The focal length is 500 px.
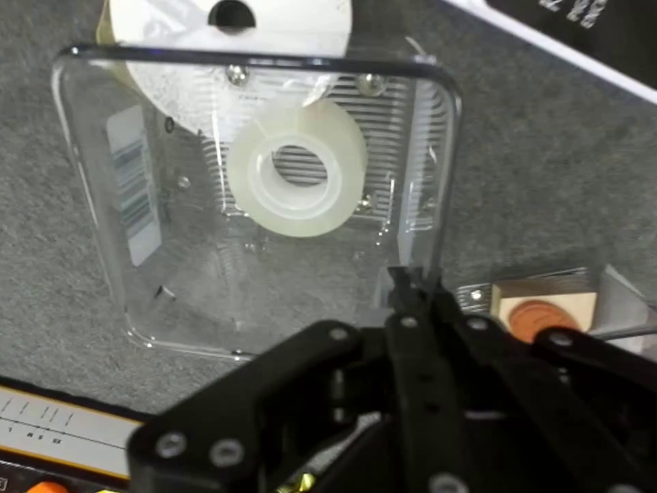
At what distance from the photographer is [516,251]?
0.956 feet

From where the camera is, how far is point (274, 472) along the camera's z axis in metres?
0.095

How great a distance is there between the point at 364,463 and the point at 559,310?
0.787 feet

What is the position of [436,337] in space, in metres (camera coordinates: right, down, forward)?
(0.027, 0.023, 0.126)

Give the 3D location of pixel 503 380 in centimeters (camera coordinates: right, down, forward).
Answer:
(3.4, 2.6, 9.9)

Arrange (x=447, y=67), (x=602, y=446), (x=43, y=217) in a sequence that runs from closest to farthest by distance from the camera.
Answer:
(x=602, y=446)
(x=447, y=67)
(x=43, y=217)

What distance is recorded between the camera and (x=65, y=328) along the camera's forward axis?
1.018 ft

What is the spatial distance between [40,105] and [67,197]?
0.049m

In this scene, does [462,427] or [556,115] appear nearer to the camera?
[462,427]

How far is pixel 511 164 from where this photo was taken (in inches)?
10.44

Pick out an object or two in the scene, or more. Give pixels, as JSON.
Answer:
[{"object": "clear tray", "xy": [133, 185]}, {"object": "translucent tape roll", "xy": [350, 164]}]

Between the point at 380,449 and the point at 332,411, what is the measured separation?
0.037m

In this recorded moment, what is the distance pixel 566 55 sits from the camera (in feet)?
0.756

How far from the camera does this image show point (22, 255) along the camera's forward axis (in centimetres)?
28.5

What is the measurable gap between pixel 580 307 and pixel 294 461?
0.781ft

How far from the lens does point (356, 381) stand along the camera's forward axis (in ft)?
0.400

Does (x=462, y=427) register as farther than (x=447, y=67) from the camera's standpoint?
No

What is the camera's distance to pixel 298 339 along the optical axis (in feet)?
0.384
